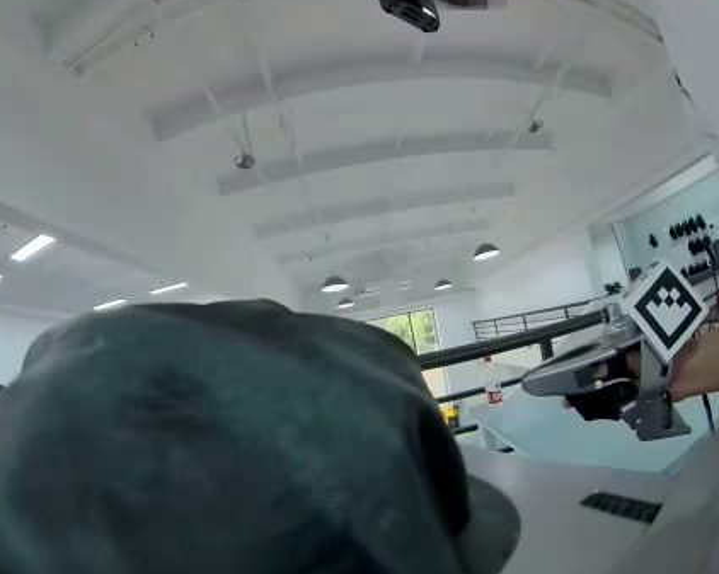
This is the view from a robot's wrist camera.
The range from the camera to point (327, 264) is 7.10 meters.
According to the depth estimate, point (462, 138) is 3.67 meters from the camera.
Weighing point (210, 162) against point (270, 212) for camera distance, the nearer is point (210, 162).
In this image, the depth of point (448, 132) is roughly 3.45 meters.
